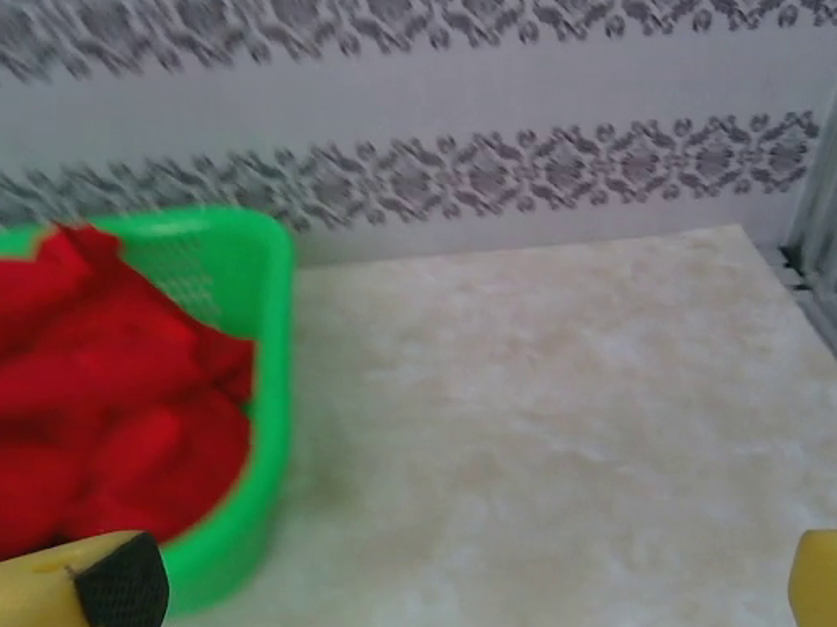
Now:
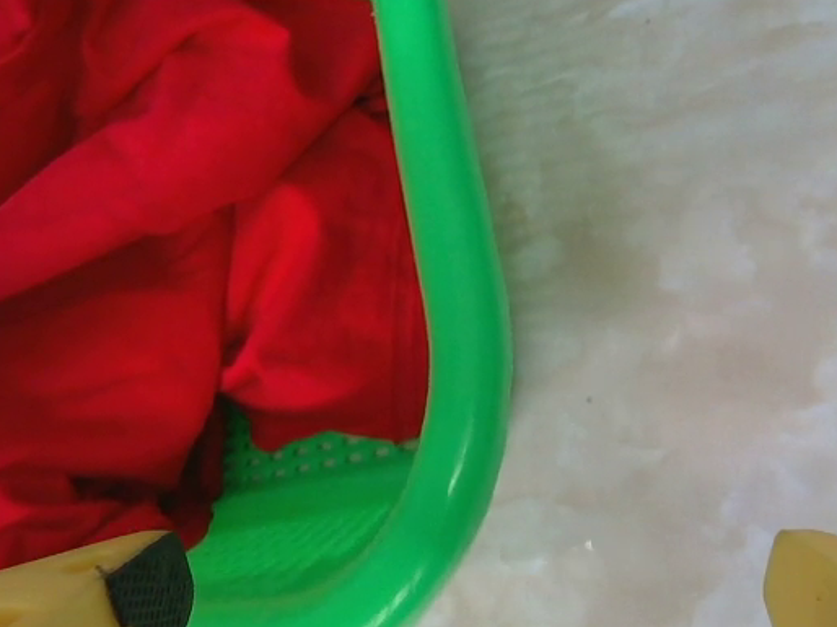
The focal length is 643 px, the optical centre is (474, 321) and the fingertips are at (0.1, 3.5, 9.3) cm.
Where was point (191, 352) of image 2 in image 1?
[56, 485]
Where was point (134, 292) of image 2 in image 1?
[31, 440]
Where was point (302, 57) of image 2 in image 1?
[198, 350]
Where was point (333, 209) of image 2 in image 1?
[188, 427]
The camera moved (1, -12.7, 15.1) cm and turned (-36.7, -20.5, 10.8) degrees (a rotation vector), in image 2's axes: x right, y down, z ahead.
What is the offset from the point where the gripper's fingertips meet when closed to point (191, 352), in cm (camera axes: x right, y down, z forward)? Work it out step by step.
Match in image 1: (56, 485)
Lens distortion: small
Without the rotation = (56, 485) rotated by (36.7, 20.5, -10.8) degrees = (326, 110)
Disparity in y = 110 − 352 = -242 px
Pixels from centre = 110 − 321 = -211 px
Depth = (focal length × move down − pixels from centre × move ahead) ÷ disparity = (643 × (-12.7) − (-211) × 15.1) ÷ (-242) = (-8166.1 − (-3186.1)) ÷ (-242) = -4980 ÷ (-242) = 20.6 cm
Right of the camera = (x − centre x) × depth ÷ focal length = (191 − 474) × 20.6 ÷ 643 = -9.1 cm
Down from the camera = (y − centre y) × depth ÷ focal length = (352 − 321) × 20.6 ÷ 643 = 1.0 cm
From the fingertips = (right, down, depth) − fingertips = (-9.1, 1.0, 20.6) − (0.1, 3.5, 9.3) = (-9.2, -2.5, 11.3) cm
Is that point where the fingertips would close? no
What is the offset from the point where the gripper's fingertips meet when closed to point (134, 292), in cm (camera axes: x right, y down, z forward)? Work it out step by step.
Match in image 1: (31, 440)
Lens distortion: small
Without the rotation = (31, 440) rotated by (36.7, 20.5, -10.8) degrees = (290, 75)
Disparity in y = 75 − 292 = -217 px
Pixels from centre = 75 − 321 = -246 px
Depth = (focal length × move down − pixels from centre × move ahead) ÷ disparity = (643 × (-12.7) − (-246) × 15.1) ÷ (-217) = (-8166.1 − (-3714.6)) ÷ (-217) = -4451.5 ÷ (-217) = 20.5 cm
Right of the camera = (x − centre x) × depth ÷ focal length = (134 − 474) × 20.5 ÷ 643 = -10.8 cm
Down from the camera = (y − centre y) × depth ÷ focal length = (292 − 321) × 20.5 ÷ 643 = -0.9 cm
From the fingertips = (right, down, depth) − fingertips = (-10.8, -0.9, 20.5) − (0.1, 3.5, 9.3) = (-10.9, -4.4, 11.2) cm
Is that point where the fingertips would close? no
